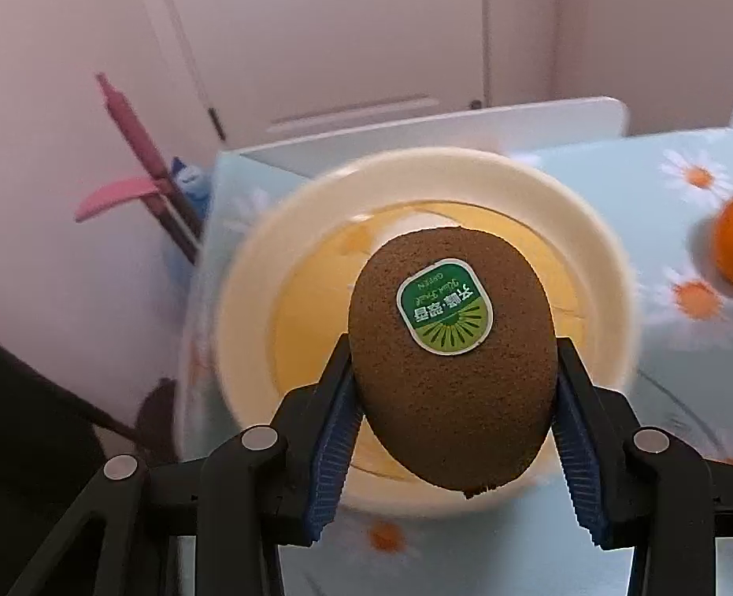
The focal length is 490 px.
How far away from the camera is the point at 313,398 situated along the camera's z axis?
97 mm

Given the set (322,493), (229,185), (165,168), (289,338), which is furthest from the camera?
(165,168)

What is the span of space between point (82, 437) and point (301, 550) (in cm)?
38.2

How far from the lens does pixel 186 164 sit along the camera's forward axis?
1.18m

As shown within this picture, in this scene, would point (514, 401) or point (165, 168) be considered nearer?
point (514, 401)

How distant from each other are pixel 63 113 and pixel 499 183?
0.78 metres

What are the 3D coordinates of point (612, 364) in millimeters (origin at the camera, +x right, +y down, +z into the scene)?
(102, 31, 185)

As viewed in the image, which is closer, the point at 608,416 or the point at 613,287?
the point at 608,416

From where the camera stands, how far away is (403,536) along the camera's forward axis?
19.4cm

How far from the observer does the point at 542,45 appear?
42.31 inches

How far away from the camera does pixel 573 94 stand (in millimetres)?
1046

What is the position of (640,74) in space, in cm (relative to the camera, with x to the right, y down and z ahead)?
(47.8, -39.1, 69.0)

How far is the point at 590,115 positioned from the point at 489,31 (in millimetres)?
953

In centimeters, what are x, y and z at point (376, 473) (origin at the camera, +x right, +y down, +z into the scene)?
(0.2, 7.7, 20.3)

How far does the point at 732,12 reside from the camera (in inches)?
15.39

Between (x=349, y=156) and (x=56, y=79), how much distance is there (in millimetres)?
695

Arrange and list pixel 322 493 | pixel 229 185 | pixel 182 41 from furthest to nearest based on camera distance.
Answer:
1. pixel 182 41
2. pixel 229 185
3. pixel 322 493

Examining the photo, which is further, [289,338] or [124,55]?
[124,55]

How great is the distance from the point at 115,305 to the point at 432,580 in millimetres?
824

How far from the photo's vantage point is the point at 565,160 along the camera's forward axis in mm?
287

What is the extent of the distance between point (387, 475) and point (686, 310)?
175 millimetres

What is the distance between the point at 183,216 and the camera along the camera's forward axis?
47.7 centimetres

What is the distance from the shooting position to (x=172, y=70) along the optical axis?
3.541ft
